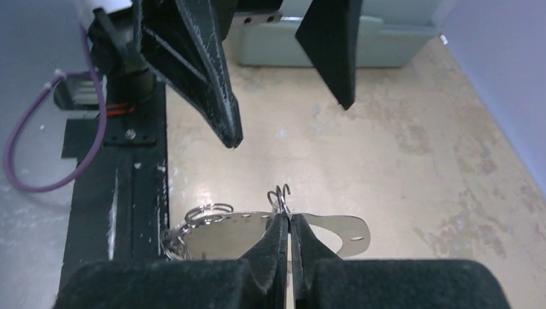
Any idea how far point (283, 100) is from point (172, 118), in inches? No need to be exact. The direct distance between point (283, 100) and point (172, 118) works out to 8 inches.
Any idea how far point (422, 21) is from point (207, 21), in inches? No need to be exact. The direct distance between point (422, 21) and point (207, 21) works out to 24 inches.
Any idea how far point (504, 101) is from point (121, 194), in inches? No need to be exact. The direct distance between point (504, 101) and point (121, 194) works out to 32 inches.
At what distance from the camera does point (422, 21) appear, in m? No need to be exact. From where the picture was taken, point (422, 21) is about 0.62 metres away.
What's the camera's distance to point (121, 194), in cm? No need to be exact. Relative to the camera, point (121, 194) sits at a depth of 43 centimetres.
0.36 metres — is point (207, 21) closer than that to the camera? yes
